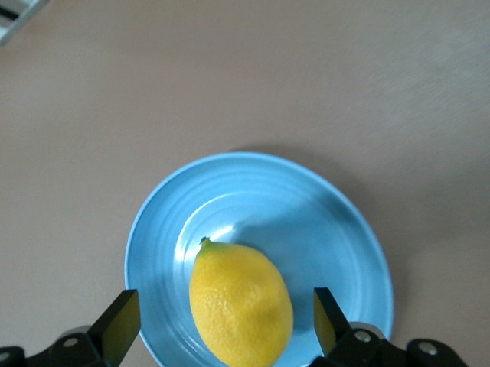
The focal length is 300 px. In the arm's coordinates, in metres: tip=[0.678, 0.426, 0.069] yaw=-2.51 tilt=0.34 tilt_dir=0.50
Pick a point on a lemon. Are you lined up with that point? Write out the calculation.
Lemon: pixel (241, 302)
Spot straight below the gripper: (230, 288)
Error right in the image: about 0.007 m
Error up in the image: about -0.008 m
Image right, in the arm's axes = (cos(yaw), sin(yaw)) = (cos(-2.51), sin(-2.51)) = (-0.807, -0.590)
Image up, in the arm's axes = (-sin(yaw), cos(yaw)) = (0.590, -0.807)
Move = error right * image right + error up * image up = 0.007 * (-0.807, -0.590) + (-0.008) * (0.590, -0.807) = (-0.010, 0.002) m
New position = tip + move = (0.678, 0.426) + (-0.010, 0.002) = (0.668, 0.428) m
Length of the move = sqrt((-0.010)^2 + 0.002^2) = 0.010 m
Lined up (within 0.02 m)? 0.010 < 0.02, so yes
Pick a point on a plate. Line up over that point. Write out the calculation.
Plate: pixel (329, 230)
Spot straight below the gripper: (230, 288)
Error right in the image: about 0.052 m
Error up in the image: about 0.026 m
Image right, in the arm's axes = (cos(yaw), sin(yaw)) = (cos(-2.51), sin(-2.51)) = (-0.807, -0.590)
Image up, in the arm's axes = (-sin(yaw), cos(yaw)) = (0.590, -0.807)
Move = error right * image right + error up * image up = 0.052 * (-0.807, -0.590) + 0.026 * (0.590, -0.807) = (-0.027, -0.052) m
New position = tip + move = (0.678, 0.426) + (-0.027, -0.052) = (0.651, 0.374) m
Length of the move = sqrt((-0.027)^2 + (-0.052)^2) = 0.059 m
Lined up to begin with (within 0.02 m)? 0.059 >= 0.02, so no
